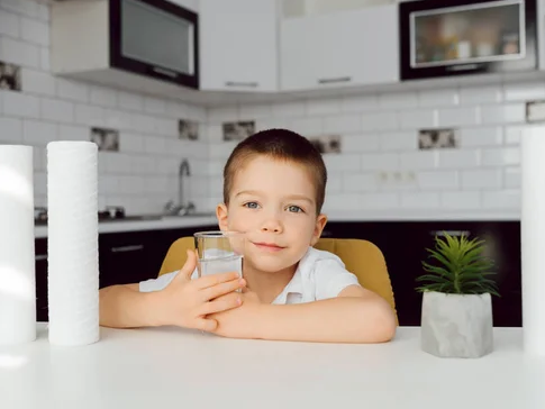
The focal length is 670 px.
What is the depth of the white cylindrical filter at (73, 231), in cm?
83.5
